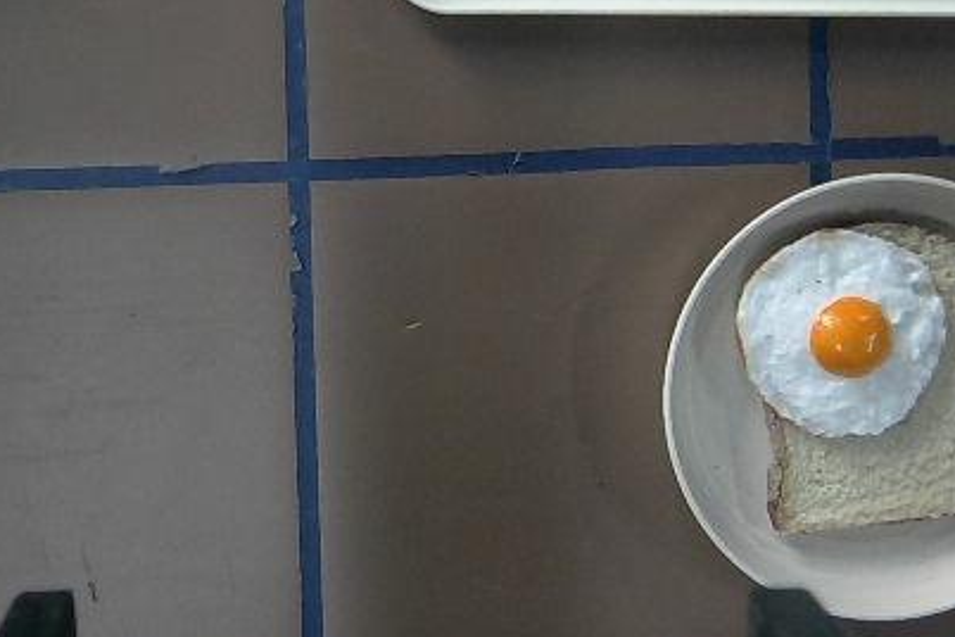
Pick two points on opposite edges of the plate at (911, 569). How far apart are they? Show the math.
Physical size ≈ 20.0 cm
Opposite edges: (867, 177), (867, 619)
Size in the image = 619 − 177 = 442 px
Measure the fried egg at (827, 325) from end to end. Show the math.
Physical size ≈ 9.1 cm
Opposite edges: (746, 284), (931, 377)
Size in the image = √((931 − 746)² + (377 − 284)²) = 207 px
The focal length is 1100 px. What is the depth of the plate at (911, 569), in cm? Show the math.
Distance from the camera = focal length × physical size / size in the image = 1100 × 20.0 / 442 = 49.8 cm
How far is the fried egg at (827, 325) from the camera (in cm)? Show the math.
Distance from the camera = focal length × physical size / size in the image = 1100 × 9.1 / 207 = 48.4 cm
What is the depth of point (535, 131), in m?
0.507
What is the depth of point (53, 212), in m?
0.510
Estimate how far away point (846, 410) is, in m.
0.486
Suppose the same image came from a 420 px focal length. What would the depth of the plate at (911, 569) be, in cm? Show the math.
Distance from the camera = focal length × physical size / size in the image = 420 × 20.0 / 442 = 19.0 cm
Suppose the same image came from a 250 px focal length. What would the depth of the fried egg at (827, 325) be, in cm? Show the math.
Distance from the camera = focal length × physical size / size in the image = 250 × 9.1 / 207 = 11.0 cm
